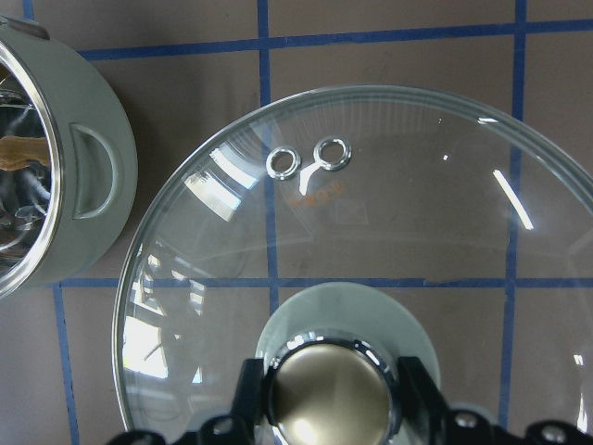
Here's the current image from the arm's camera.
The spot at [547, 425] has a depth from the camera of 10 centimeters.
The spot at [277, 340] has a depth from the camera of 15 centimeters.
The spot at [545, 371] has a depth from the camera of 43 centimeters.
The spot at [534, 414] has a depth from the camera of 44 centimeters.
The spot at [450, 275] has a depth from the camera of 43 centimeters.
